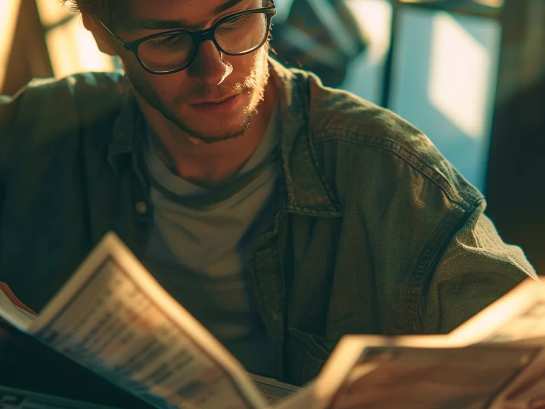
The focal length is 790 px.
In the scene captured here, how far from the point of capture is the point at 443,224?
89 cm

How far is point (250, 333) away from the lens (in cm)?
107

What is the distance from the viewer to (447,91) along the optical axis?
1919 mm

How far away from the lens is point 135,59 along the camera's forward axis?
102cm

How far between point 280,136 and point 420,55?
95 centimetres

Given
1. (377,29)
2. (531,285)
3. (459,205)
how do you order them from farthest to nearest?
(377,29)
(459,205)
(531,285)

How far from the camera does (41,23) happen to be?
7.41 feet

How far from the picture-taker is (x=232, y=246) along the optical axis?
1.07m

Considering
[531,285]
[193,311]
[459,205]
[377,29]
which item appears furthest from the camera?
[377,29]

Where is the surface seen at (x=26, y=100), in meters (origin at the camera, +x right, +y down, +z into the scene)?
(-0.36, -0.15, 1.16)

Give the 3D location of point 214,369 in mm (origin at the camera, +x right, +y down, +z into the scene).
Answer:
(-38, 107, 514)

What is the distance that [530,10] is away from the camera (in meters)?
1.62

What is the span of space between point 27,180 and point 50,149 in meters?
0.06

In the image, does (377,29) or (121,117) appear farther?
(377,29)

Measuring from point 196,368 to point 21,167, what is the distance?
27.5 inches

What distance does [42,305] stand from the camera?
1.12m

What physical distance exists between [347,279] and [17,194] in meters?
0.49

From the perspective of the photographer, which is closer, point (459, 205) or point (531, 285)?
point (531, 285)

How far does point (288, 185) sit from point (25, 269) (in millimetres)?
404

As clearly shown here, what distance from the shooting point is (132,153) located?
112 cm

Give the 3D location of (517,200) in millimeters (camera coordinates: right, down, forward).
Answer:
(533, -9, 1719)

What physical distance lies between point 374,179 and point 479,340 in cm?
50

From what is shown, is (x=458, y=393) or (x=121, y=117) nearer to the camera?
(x=458, y=393)
